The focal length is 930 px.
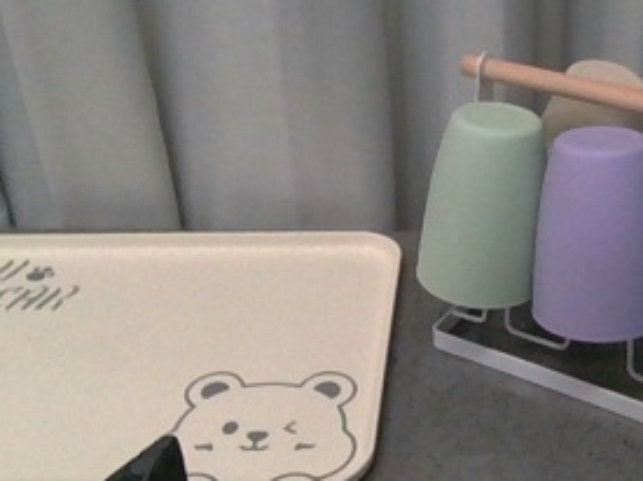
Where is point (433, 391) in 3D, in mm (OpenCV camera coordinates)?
(70, 93, 572)

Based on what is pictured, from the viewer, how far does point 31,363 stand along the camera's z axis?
0.647 m

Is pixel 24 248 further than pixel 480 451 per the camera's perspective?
Yes

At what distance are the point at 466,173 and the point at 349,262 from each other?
20.2 centimetres

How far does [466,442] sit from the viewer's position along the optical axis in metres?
0.529

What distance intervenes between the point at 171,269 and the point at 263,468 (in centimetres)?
23.7

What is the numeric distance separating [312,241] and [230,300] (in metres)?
0.085

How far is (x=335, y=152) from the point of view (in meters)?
0.730

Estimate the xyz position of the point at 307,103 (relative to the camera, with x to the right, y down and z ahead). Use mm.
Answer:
(-9, -101, 706)

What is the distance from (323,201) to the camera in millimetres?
751

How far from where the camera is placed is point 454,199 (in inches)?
21.01

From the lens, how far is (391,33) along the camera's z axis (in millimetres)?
704

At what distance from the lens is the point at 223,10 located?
681mm

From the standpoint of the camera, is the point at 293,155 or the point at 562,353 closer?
the point at 562,353

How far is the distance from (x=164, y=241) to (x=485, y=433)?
0.326 metres

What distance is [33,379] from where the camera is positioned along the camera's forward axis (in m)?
0.631

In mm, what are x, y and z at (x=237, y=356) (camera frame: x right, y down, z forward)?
(-53, 76, 625)

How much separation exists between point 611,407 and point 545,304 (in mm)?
78

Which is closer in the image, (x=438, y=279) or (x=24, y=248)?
(x=438, y=279)

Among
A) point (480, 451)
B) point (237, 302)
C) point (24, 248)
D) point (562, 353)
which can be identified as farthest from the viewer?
point (24, 248)

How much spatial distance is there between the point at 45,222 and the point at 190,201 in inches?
5.13

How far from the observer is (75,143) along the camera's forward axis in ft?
2.497

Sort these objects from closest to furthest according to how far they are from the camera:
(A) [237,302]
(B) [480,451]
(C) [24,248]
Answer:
(B) [480,451]
(A) [237,302]
(C) [24,248]
